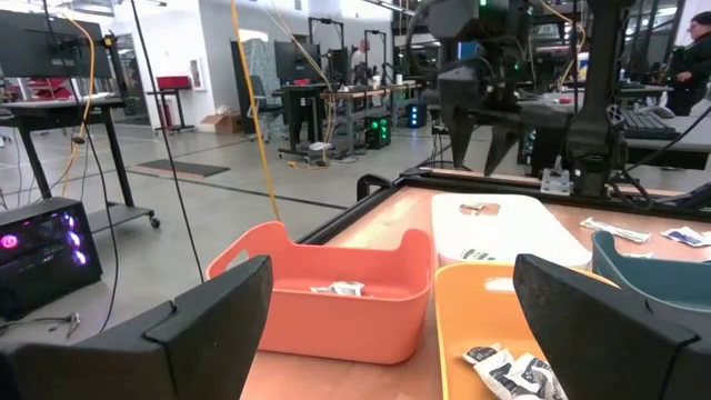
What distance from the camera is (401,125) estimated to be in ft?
15.767

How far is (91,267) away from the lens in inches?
71.87

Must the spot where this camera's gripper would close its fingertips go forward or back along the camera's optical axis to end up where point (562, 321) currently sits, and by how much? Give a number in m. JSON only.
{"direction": "back", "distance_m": 0.025}

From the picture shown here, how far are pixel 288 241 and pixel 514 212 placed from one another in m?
0.280

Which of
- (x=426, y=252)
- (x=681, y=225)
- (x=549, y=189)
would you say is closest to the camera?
(x=426, y=252)

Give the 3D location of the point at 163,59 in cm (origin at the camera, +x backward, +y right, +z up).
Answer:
(-475.6, -259.8, 192.0)

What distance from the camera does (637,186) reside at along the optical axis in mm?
623

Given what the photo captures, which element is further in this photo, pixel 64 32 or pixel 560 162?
pixel 64 32

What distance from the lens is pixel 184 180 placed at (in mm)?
3294

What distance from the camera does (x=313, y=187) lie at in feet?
9.724

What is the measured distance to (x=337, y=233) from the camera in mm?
574

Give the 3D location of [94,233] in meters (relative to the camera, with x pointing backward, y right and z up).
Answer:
(-2.228, -1.649, -0.191)

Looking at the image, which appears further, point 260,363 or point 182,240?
point 182,240

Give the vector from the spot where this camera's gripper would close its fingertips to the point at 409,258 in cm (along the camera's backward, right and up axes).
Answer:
(-28.8, 4.6, -4.2)

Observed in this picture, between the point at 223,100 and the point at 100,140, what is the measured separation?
6.390 feet

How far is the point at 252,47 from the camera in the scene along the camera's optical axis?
398.4cm

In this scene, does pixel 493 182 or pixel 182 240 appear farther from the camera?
pixel 182 240

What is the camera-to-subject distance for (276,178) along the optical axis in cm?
323.1

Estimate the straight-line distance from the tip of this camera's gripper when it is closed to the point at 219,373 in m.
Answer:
0.055

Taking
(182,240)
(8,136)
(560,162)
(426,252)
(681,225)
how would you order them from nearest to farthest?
1. (426,252)
2. (681,225)
3. (560,162)
4. (182,240)
5. (8,136)

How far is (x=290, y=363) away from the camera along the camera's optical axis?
1.014 feet

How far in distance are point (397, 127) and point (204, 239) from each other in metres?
3.278

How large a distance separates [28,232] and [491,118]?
2.016 m

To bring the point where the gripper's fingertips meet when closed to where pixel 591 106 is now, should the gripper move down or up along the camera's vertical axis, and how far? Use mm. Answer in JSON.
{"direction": "up", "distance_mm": 179}

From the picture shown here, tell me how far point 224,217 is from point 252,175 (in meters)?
0.897

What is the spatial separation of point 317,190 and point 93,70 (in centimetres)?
158.1

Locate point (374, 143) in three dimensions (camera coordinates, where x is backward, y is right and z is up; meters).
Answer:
(-4.077, 0.185, 0.673)
